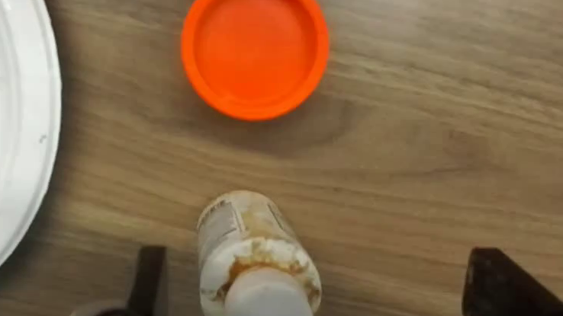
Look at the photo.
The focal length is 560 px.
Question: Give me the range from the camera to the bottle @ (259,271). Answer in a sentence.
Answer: From the lens, the bottle @ (259,271) is about 17.2 cm away.

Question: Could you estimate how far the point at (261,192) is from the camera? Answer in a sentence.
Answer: The point at (261,192) appears at a camera distance of 26.0 cm.

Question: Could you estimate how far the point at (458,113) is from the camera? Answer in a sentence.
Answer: The camera sees the point at (458,113) at a depth of 26.8 cm.

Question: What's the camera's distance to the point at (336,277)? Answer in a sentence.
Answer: Measured from the camera, the point at (336,277) is 27.3 cm away.

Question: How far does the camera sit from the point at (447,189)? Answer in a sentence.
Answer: The z-distance from the camera to the point at (447,189) is 27.3 cm.

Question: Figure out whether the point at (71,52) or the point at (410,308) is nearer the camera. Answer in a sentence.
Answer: Measured from the camera, the closer of the point at (410,308) and the point at (71,52) is the point at (71,52).

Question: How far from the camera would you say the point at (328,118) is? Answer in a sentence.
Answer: The point at (328,118) has a depth from the camera of 25.9 cm.

